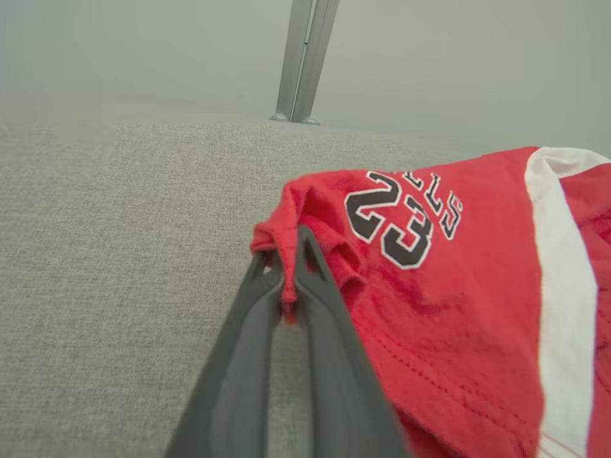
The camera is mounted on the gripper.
How far away from the viewer does the spot at (x=20, y=316) sit, in centimeters? The spot at (x=20, y=316) has a depth from the camera of 12.5 cm.
So how far is the spot at (x=20, y=316) from the spot at (x=368, y=125), in centimeters? The estimated distance from the spot at (x=368, y=125) to the spot at (x=20, y=316) is 65.7 cm.
Find the distance between the spot at (x=133, y=41) and the camera. I need it in centimeters. The spot at (x=133, y=41) appears at a camera distance of 49.2 cm.
Need depth of the spot at (x=368, y=125) from the camera. I need it in centimeters. The picture puts the spot at (x=368, y=125) at a depth of 67.0 cm.
Which one is more distant from the lens: the spot at (x=540, y=83) or the spot at (x=192, y=74)? Of the spot at (x=540, y=83) and the spot at (x=192, y=74), the one farther from the camera is the spot at (x=540, y=83).
what is distance of the spot at (x=244, y=28) to the camera
I need it in centimeters. Along the camera's viewing axis, the spot at (x=244, y=28) is 50.7 cm out.
From the viewpoint of this shot, is the spot at (x=212, y=329) under 7 cm away? No
